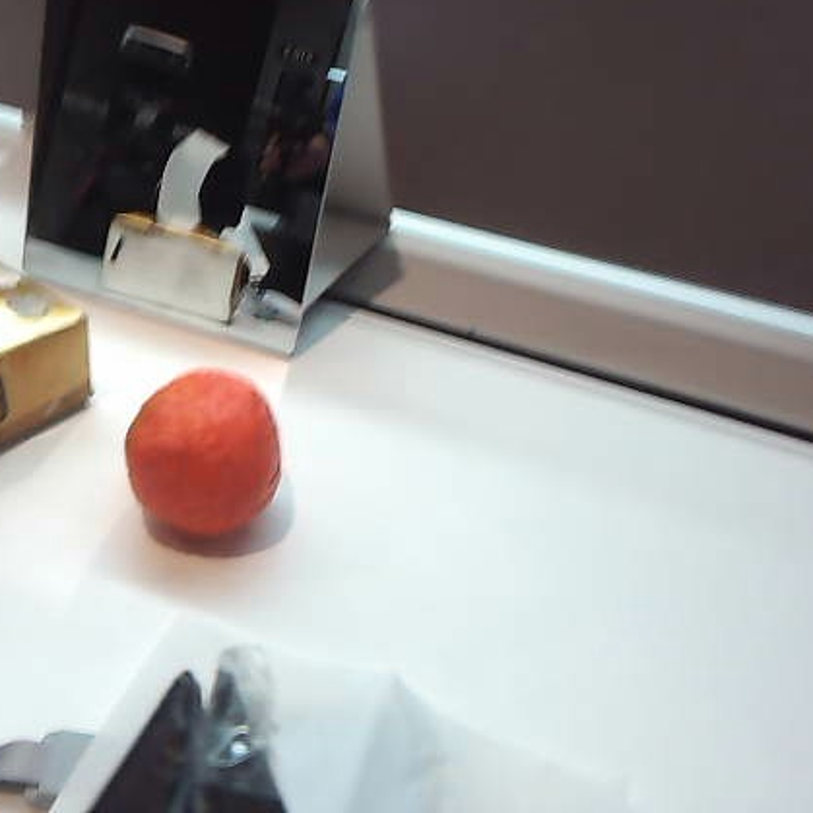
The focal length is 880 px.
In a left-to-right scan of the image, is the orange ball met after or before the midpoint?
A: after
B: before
B: before
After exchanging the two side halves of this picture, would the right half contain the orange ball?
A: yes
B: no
A: yes
